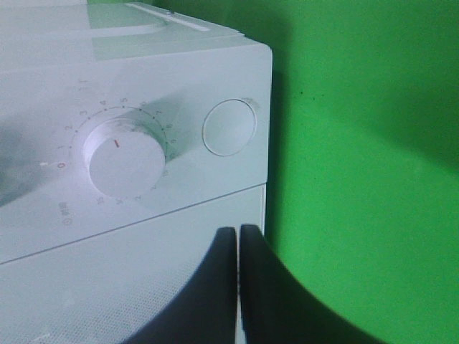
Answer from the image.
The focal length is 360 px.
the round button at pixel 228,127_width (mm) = 35
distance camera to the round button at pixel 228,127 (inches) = 8.1
